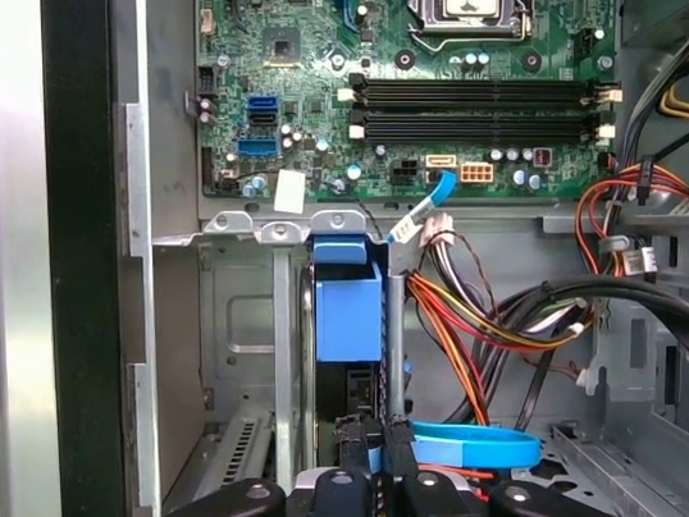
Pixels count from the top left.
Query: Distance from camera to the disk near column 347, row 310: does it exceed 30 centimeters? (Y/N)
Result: N
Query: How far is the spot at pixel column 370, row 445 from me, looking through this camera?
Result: Looks like 14.9 centimeters.
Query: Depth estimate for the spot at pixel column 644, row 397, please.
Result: It's roughly 27.2 centimeters from the lens.
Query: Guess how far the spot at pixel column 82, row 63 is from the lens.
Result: Approximately 14.0 centimeters.
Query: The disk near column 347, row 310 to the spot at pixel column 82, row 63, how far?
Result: Roughly 10.6 centimeters in a straight line.
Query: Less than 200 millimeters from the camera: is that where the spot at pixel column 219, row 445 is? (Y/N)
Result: N
